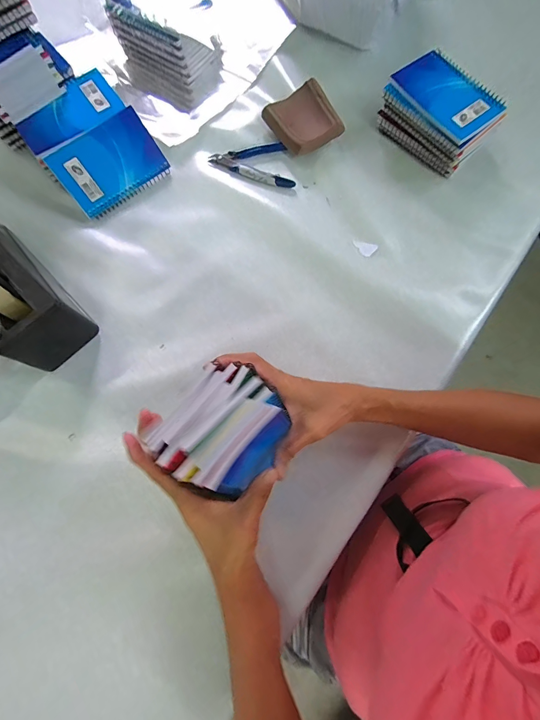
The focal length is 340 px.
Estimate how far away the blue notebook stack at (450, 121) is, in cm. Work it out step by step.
Opposite edges: (390, 76), (478, 145)
Real size ≈ 14.9 cm
Size in pixels = sqrt((478 - 390)^2 + (145 - 76)^2) = 112 px
Distance from the camera = focal length * real size / size in pixels = 340 * 14.9 / 112 = 45.2 cm
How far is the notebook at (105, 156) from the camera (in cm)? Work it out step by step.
Opposite edges: (66, 191), (150, 136)
Real size ≈ 13.2 cm
Size in pixels = sqrt((150 - 66)^2 + (191 - 136)^2) = 100 px
Distance from the camera = focal length * real size / size in pixels = 340 * 13.2 / 100 = 44.9 cm
